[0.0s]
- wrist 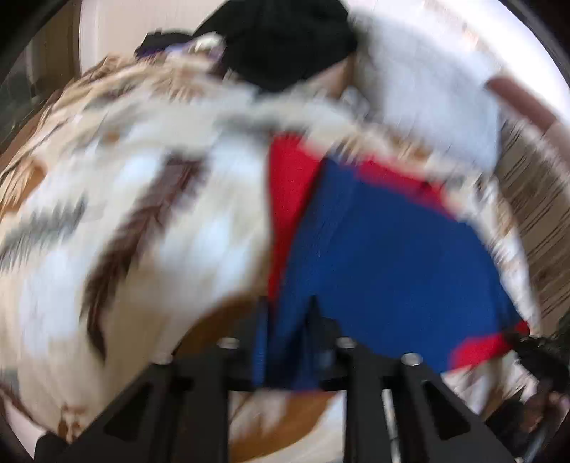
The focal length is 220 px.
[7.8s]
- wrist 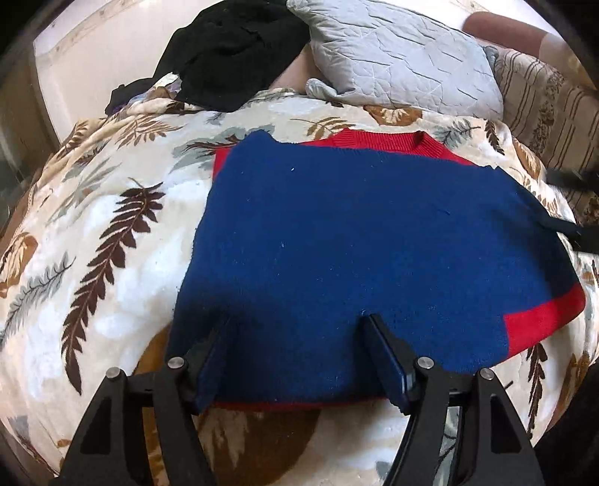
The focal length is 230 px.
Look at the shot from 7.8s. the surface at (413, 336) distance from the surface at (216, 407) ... 4 inches.
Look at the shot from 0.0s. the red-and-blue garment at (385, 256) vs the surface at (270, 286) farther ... The red-and-blue garment at (385, 256).
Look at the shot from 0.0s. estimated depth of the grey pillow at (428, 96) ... 13 inches.
